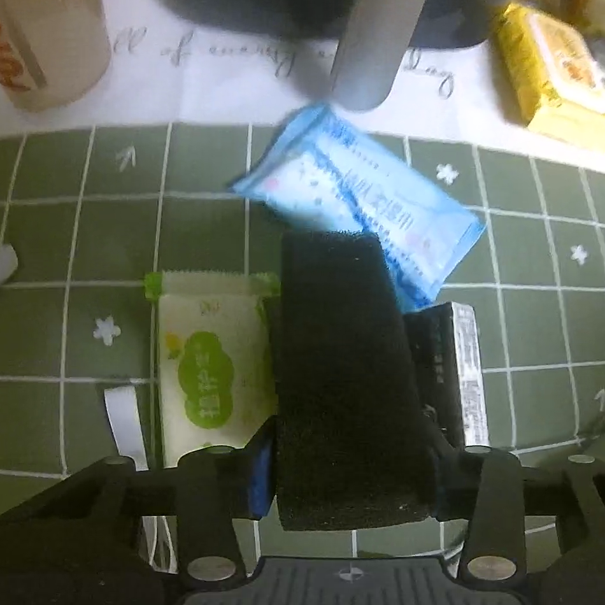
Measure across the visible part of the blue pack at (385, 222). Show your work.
Actual size ≈ 12.2 cm
Endpoints: (274, 143), (451, 270)
Size in the image = √((451 − 274)² + (270 − 143)²) = 218 px
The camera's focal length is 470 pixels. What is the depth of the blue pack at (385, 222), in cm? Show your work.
Depth = focal length × actual size ÷ size in the image = 470 × 12.2 ÷ 218 = 26.3 cm
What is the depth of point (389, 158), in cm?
25.6
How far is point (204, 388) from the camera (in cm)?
19.9
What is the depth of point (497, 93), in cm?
31.0
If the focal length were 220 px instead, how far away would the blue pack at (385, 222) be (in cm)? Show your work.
Depth = focal length × actual size ÷ size in the image = 220 × 12.2 ÷ 218 = 12.3 cm
